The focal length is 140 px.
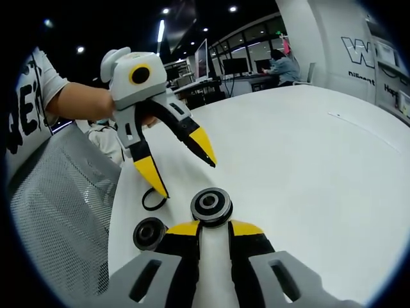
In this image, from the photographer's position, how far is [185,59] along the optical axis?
13.162ft

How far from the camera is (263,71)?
1.77m

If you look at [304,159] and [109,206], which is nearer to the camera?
[304,159]

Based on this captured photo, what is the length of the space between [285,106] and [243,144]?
26.7 centimetres

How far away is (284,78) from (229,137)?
75.91 inches

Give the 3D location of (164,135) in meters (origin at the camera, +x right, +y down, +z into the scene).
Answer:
(-0.141, -0.065, 0.385)

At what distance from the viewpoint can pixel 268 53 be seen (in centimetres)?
249.9

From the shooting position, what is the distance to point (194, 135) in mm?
156

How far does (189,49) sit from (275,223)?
5337mm

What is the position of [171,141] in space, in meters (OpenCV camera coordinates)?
(-0.099, -0.040, 0.330)

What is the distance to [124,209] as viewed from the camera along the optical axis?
16.7 centimetres

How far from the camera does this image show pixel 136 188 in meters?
0.20

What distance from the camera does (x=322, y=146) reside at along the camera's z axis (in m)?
0.17

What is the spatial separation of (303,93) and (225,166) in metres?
0.63

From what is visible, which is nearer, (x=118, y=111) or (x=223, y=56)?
(x=118, y=111)

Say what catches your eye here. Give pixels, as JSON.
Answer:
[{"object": "loose black rubber ring", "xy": [154, 200]}]

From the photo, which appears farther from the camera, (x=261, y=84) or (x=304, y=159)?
(x=261, y=84)

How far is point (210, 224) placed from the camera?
118 mm
